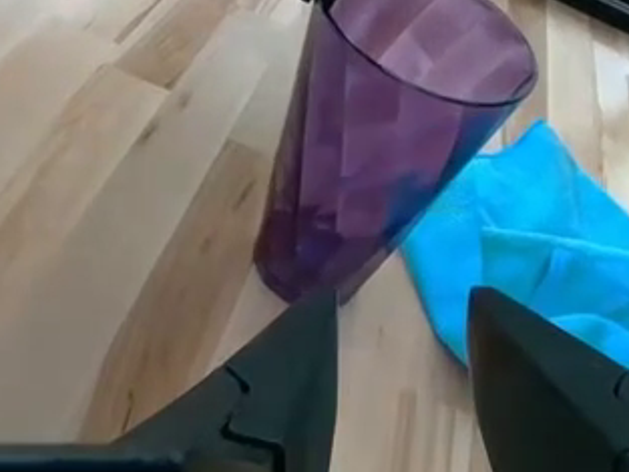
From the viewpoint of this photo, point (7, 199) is 32.5 cm away.
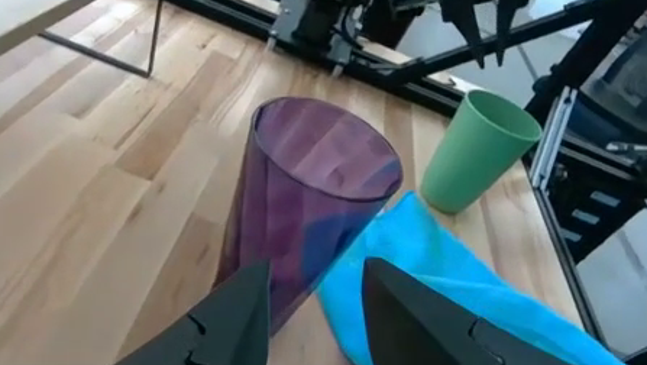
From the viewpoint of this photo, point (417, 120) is 71.7 cm away.
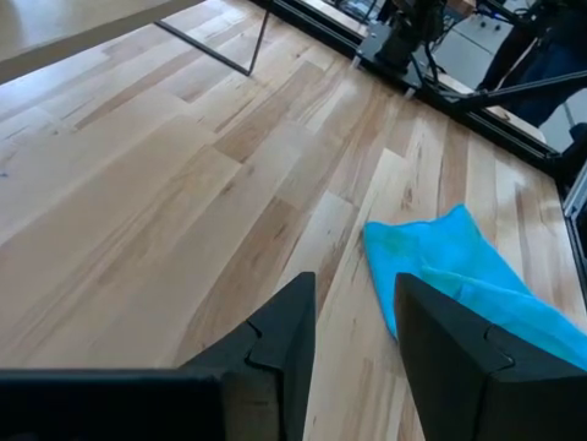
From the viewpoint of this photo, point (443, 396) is 7.1 cm away.
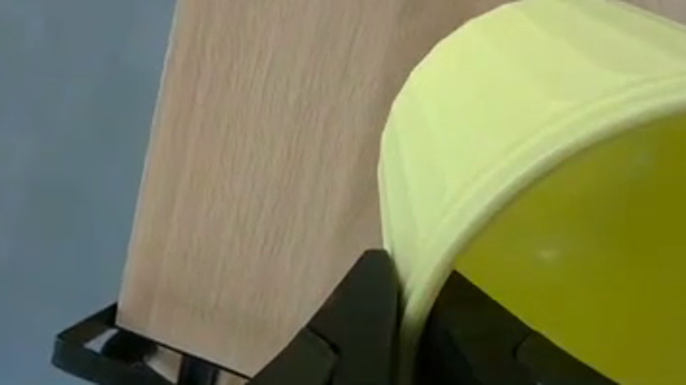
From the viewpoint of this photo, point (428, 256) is 8.4 cm away.
